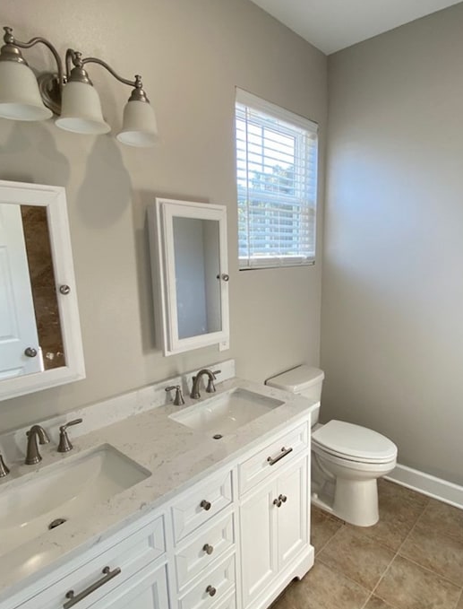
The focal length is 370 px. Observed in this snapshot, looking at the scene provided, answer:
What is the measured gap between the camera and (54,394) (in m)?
1.32

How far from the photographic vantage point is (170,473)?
1091 mm

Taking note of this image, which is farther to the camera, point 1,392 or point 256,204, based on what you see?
point 256,204

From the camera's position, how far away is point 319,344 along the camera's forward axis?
8.67ft

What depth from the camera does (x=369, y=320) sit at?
2.39 metres

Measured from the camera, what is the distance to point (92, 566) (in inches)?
34.7

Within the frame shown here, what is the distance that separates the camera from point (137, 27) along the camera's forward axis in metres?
1.49

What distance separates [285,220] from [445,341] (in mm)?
1156

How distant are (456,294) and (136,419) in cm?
179

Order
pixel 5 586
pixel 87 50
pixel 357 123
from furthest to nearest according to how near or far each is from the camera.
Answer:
pixel 357 123 > pixel 87 50 > pixel 5 586

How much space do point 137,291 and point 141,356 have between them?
0.89 feet

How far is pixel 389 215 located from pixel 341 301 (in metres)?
0.61

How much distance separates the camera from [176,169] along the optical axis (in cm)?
165

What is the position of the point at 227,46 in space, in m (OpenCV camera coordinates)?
(-0.02, -1.18, 1.81)

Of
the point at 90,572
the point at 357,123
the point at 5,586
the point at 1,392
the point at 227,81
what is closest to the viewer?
the point at 5,586

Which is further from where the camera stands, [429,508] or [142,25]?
[429,508]

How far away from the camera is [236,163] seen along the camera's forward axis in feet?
6.27

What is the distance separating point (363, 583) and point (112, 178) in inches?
81.4

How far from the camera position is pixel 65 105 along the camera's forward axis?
1163mm

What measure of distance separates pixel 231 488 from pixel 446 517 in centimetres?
157

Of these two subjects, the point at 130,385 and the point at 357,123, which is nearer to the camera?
the point at 130,385

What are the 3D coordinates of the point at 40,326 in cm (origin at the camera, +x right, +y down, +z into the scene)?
(-62, 8, 123)

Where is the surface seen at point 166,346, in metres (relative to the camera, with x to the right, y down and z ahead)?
(-0.27, 0.18, 1.55)
